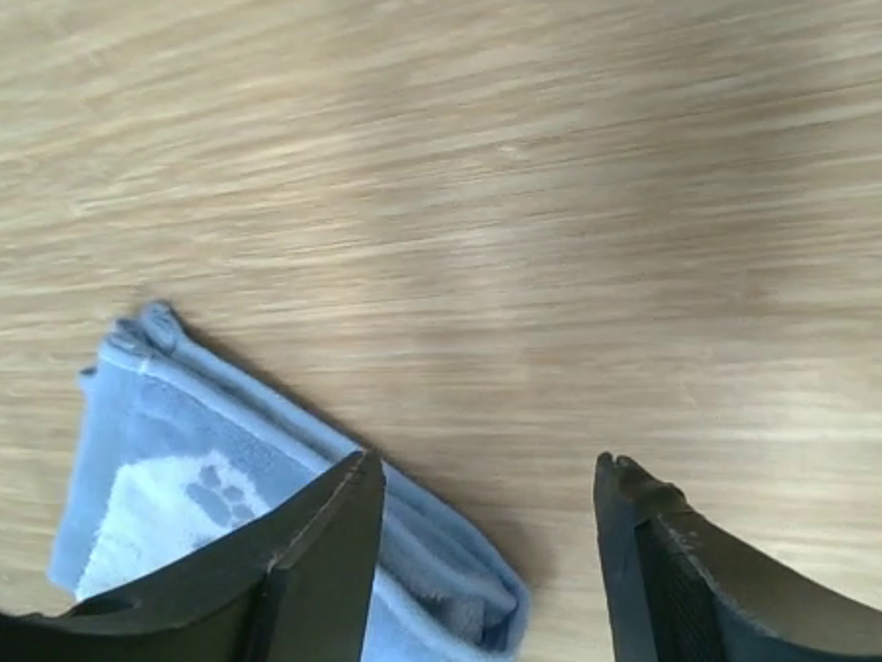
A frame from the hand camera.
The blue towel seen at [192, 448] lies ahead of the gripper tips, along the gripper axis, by 60 millimetres.
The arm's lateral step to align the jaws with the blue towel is 99 millimetres to the left.
